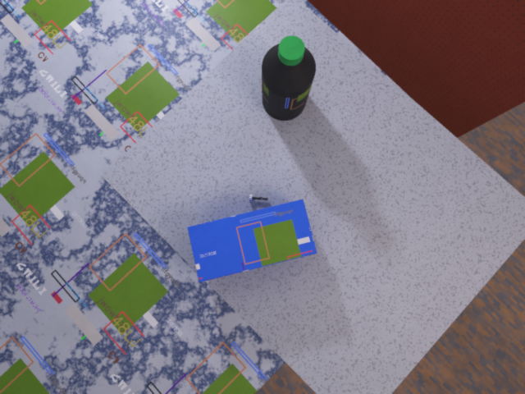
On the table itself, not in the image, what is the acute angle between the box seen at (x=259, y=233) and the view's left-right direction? 14°
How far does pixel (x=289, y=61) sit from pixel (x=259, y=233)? 21.1 centimetres
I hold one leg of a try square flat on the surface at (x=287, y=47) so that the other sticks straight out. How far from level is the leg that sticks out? 90°
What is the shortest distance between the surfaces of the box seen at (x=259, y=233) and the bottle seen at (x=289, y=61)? 13.1 centimetres
